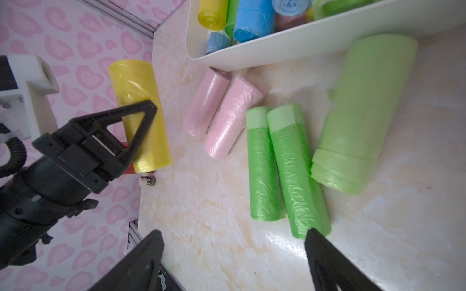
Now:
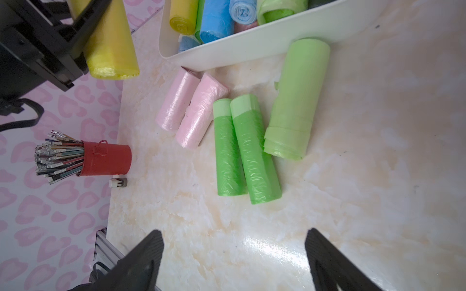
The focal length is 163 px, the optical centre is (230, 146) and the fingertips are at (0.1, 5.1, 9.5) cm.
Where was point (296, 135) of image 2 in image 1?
[359, 164]
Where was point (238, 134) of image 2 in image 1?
[278, 152]
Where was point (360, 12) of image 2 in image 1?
out of view
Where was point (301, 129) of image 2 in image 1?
[366, 156]
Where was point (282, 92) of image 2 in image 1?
[340, 107]
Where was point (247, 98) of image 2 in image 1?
[290, 109]
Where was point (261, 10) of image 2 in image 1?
[319, 2]
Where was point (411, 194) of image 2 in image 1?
out of view
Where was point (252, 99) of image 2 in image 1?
[297, 110]
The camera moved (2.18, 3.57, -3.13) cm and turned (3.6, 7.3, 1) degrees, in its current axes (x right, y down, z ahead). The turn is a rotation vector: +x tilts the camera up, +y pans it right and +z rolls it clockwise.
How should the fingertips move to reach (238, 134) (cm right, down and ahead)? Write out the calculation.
Match in image 1: (278, 152)
Lens distortion: small
Corrected for the turn = (278, 152) rotated by (-3.6, -7.3, -1) degrees = (256, 161)
Shift in y = 161 - 134 = 27 px
Pixels from centre = 161 - 146 = 15 px
Depth = (focal length * move down - pixels from centre * move ahead) / shift = (163 * 3.57 - 15 * (-3.13)) / 27 = (581.91 - (-46.95)) / 27 = 628.86 / 27 = 23.3 cm
Right of the camera: about 1.1 cm
Down from the camera: about -1.5 cm
From the fingertips = (right, down, depth) - fingertips = (1.1, -1.5, 23.3) - (0.1, 5.1, 9.5) = (1.0, -6.6, 13.8) cm
Would closing now pinch that exact spot? no
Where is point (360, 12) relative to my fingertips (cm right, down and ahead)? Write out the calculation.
Match in image 1: out of view, so can't triangulate
Depth by eye: about 16.1 cm
Right of the camera: about 12.8 cm
Down from the camera: about -12.3 cm
From the fingertips = (right, down, depth) - fingertips = (12.8, -12.3, 16.1) - (0.1, 5.1, 9.5) = (12.7, -17.4, 6.6) cm
Would closing now pinch that exact spot? no
